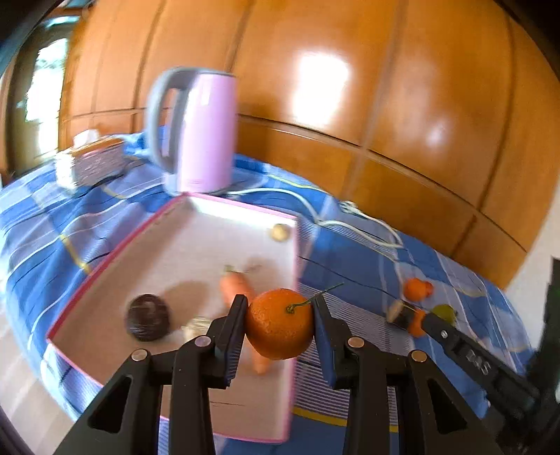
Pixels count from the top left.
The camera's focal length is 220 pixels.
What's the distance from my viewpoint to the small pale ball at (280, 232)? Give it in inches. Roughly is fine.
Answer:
The depth of the small pale ball at (280, 232) is 12 in.
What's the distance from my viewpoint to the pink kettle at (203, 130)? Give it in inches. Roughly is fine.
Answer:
The depth of the pink kettle at (203, 130) is 12 in.
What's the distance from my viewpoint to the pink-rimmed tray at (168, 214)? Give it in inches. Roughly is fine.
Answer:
The depth of the pink-rimmed tray at (168, 214) is 11 in.
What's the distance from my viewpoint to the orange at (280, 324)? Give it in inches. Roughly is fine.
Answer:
The depth of the orange at (280, 324) is 4 in.
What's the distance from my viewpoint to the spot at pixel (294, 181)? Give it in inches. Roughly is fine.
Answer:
The depth of the spot at pixel (294, 181) is 20 in.
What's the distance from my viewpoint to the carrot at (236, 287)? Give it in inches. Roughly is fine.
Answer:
The depth of the carrot at (236, 287) is 7 in.
